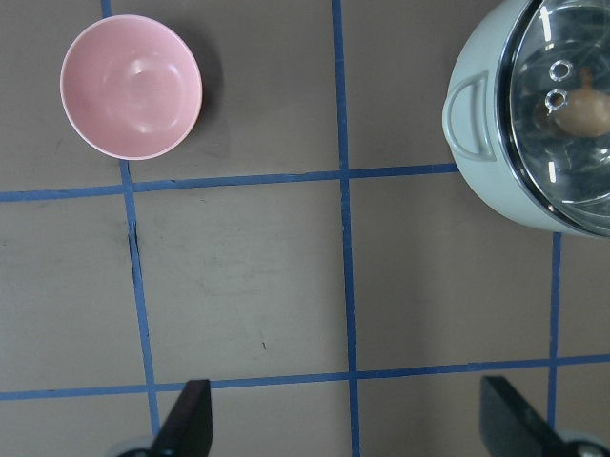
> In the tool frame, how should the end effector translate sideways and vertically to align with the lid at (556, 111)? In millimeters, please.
233 millimeters right and 145 millimeters up
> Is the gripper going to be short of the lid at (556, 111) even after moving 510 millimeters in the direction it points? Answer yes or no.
No
